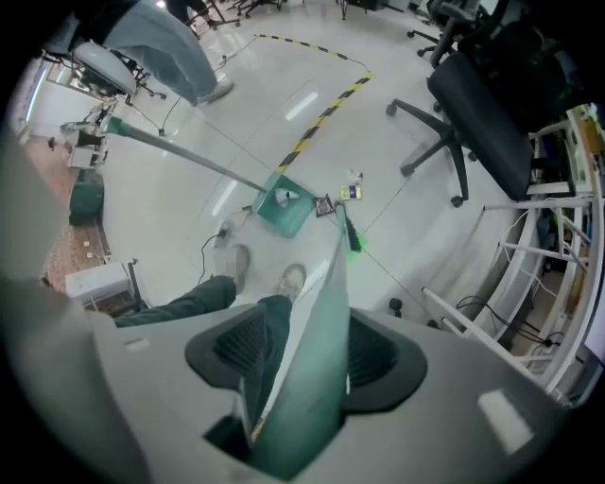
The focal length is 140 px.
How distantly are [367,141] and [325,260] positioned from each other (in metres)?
0.659

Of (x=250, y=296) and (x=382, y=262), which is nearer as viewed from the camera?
(x=382, y=262)

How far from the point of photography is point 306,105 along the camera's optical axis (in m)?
0.628

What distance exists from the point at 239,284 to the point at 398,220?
3.039ft

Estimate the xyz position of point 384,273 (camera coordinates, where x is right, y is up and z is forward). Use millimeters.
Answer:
(417, -189, 688)

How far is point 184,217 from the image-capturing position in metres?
0.804

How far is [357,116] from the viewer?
0.606m

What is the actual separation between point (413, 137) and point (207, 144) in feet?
4.105

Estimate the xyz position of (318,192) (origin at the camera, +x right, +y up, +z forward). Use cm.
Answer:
(6.2, 22.7, 68.4)

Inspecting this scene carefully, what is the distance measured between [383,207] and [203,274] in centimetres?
116.8

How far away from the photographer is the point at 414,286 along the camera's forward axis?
26.46 inches

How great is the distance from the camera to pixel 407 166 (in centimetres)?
55.8

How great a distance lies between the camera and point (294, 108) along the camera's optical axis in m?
0.638

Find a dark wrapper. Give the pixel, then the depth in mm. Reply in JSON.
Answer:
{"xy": [325, 204], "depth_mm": 674}

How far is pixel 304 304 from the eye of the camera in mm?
764

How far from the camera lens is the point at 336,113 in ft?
2.028
